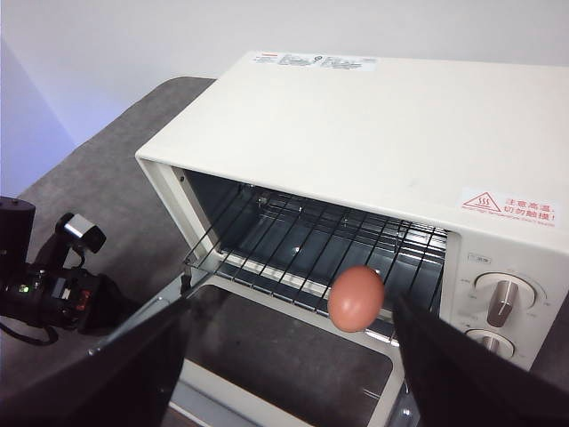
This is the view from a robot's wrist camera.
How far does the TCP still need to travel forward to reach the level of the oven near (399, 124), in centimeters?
22.7 cm
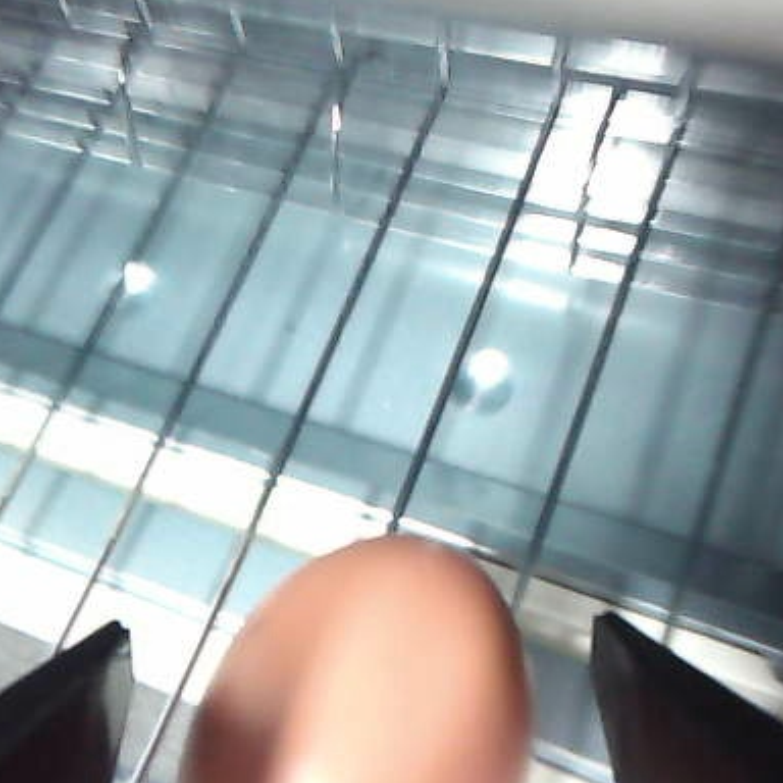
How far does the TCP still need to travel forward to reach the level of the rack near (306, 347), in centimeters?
12.3 cm
